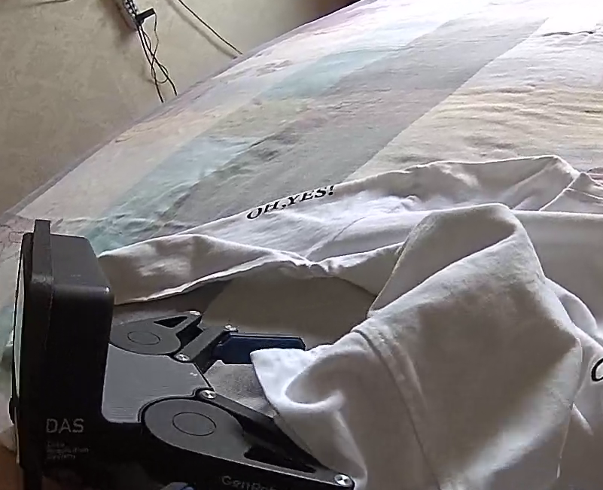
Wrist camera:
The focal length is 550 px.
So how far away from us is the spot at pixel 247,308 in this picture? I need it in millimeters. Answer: Its depth is about 422 millimeters.
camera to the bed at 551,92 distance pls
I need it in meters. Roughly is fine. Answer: Around 0.57 meters.
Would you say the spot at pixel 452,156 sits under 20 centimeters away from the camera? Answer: Nope
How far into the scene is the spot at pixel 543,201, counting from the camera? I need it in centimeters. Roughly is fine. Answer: Estimated at 39 centimeters.
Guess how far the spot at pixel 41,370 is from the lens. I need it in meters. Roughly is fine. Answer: Roughly 0.18 meters from the viewpoint.
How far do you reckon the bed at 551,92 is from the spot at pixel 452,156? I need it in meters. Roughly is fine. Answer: They're about 0.17 meters apart.
